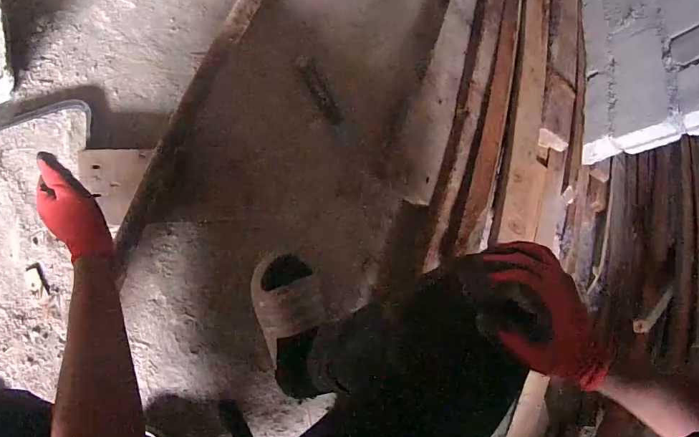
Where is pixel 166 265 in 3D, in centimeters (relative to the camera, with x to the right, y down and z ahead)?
(-29.4, 8.2, 67.1)

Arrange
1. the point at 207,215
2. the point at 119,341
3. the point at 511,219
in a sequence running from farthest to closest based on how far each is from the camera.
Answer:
the point at 511,219
the point at 207,215
the point at 119,341

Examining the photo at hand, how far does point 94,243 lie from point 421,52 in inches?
31.93

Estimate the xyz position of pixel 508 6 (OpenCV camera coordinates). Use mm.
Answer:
(453, -566, 1055)

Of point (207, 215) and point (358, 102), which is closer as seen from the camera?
point (207, 215)

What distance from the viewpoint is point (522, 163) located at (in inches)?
35.53

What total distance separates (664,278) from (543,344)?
1.070 metres

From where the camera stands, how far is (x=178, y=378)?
659 millimetres

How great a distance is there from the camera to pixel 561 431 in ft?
3.549

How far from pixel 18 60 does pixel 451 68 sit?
0.909 meters

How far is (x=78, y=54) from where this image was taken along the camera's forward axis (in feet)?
2.025

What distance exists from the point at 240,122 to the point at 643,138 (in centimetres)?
102.7

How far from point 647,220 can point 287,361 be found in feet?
4.046

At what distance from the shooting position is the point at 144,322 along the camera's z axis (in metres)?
0.646

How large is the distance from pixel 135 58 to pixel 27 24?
0.733 ft

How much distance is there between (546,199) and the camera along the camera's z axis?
1.093 meters

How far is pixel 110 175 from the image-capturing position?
0.601 meters

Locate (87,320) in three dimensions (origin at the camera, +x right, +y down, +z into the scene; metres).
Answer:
(-0.252, 0.109, 0.370)

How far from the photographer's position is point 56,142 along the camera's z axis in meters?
0.590

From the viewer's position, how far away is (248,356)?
723 mm

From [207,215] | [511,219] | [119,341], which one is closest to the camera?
[119,341]
